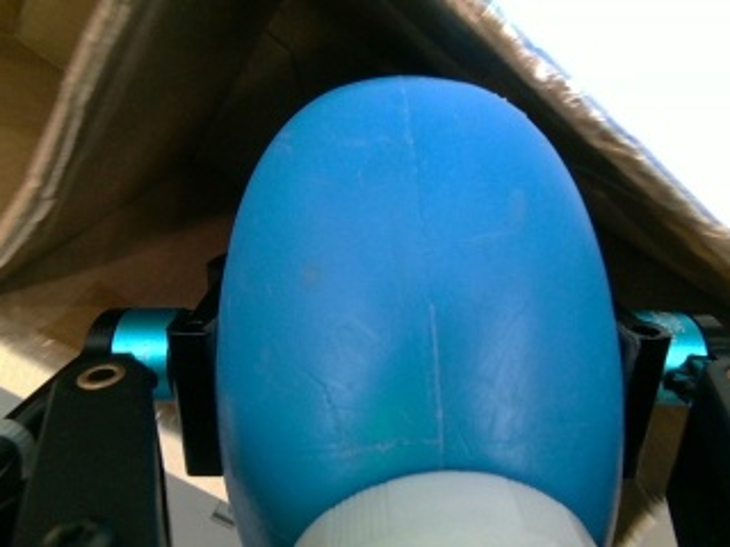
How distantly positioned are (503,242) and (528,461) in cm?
3.0

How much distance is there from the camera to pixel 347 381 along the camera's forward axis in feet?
0.21

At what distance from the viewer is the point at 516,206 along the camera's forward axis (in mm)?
75

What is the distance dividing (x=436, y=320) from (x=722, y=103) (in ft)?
0.83

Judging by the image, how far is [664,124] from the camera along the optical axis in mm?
244

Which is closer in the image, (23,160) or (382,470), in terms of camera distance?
(382,470)

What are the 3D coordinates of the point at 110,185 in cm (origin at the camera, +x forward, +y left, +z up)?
(12.4, 6.5, 2.2)

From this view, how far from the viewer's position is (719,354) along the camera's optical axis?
86 mm

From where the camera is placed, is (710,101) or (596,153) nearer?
(596,153)

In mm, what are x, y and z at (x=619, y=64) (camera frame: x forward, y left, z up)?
(233, -119, 98)

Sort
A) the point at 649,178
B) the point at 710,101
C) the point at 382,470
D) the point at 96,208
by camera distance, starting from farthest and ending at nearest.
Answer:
the point at 710,101 > the point at 96,208 > the point at 649,178 > the point at 382,470

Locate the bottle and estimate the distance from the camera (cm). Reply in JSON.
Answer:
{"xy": [416, 317], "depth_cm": 6.8}

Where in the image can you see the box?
(39, 147)

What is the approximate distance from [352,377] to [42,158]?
0.207ft

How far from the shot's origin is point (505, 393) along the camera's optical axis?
66 mm

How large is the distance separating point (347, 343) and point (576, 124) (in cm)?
5.3

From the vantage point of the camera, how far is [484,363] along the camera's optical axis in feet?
0.22

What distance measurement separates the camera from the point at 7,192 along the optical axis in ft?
0.40

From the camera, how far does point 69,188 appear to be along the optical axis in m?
0.09
